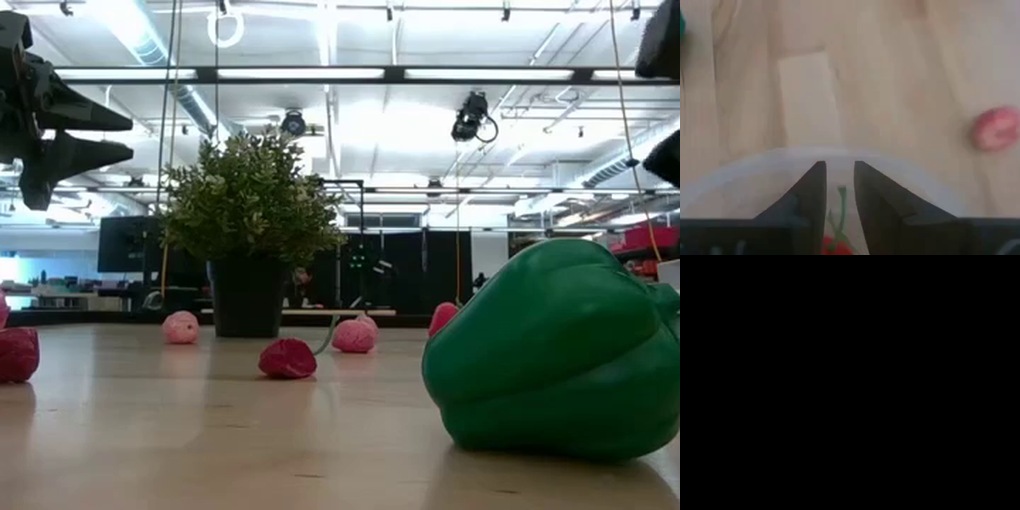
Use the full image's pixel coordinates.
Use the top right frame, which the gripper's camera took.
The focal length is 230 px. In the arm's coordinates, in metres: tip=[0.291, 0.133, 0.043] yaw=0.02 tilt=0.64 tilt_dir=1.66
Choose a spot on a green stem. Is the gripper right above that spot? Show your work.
Green stem: pixel (842, 210)
Where the gripper would land: (839, 176)
Gap right in the image ≈ 0.002 m
Gap up in the image ≈ -0.022 m
Image right, in the arm's axes = (cos(yaw), sin(yaw)) = (cos(0.02), sin(0.02)) = (1.000, 0.020)
Image up, in the arm's axes = (-sin(yaw), cos(yaw)) = (-0.020, 1.000)
Move = gap right × image right + gap up × image up = 0.002 × (1.000, 0.020) + (-0.022) × (-0.020, 1.000) = (0.002, -0.022) m
New position = tip + move = (0.291, 0.133) + (0.002, -0.022) = (0.293, 0.111) m
Distance to move = √(0.002² + (-0.022)²) = 0.022 m
Lined up (within 0.02 m)? 0.022 ≥ 0.02, so no
